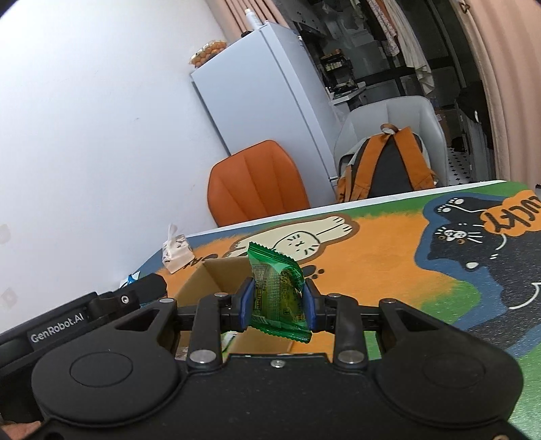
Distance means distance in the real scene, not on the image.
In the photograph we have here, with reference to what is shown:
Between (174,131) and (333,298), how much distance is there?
4.024ft

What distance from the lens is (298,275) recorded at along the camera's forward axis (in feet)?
0.45

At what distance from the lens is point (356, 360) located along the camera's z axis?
5.5 centimetres

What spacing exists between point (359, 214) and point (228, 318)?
477mm

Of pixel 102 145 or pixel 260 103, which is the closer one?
pixel 102 145

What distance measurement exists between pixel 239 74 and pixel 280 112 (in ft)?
0.95

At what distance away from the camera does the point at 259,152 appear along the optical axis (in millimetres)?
1207

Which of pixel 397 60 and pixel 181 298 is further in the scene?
pixel 397 60

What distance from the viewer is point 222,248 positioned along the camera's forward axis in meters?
0.68

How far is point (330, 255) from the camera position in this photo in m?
0.45

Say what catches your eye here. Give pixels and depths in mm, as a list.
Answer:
- green snack packet [276, 293]: 130 mm
- cartoon cat mat [406, 257]: 352 mm

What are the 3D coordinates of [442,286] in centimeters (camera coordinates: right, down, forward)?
(21.6, 8.2, 27.1)

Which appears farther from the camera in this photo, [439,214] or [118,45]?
[118,45]

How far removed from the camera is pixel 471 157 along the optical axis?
1.36 metres

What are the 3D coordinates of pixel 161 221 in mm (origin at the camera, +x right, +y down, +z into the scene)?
(-495, -9, 1006)

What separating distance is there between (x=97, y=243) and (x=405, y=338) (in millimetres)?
983

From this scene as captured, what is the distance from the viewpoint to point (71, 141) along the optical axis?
677 mm

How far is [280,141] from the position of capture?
1.21 metres
